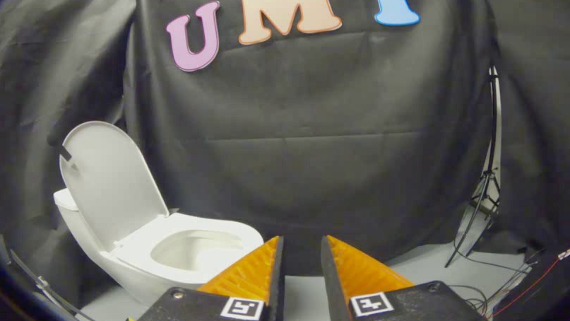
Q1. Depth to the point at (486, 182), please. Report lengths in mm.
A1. 673 mm

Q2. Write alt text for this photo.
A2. A gripper with orange fingers faces a white toilet against a black cloth backdrop.

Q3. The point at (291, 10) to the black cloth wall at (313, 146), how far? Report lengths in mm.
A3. 551 mm

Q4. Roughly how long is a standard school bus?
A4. About 10 to 14 meters

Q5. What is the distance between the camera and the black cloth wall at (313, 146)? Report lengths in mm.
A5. 732 mm

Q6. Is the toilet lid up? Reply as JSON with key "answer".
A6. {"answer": "yes"}

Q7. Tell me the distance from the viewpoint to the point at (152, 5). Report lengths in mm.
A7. 760 mm

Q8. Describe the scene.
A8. A white toilet with its lid raised stands on the left in front of black cloth. Colorful letters hang at the top, and cables lie on the light floor at the right. Two orange gripper fingers reach in from the bottom.

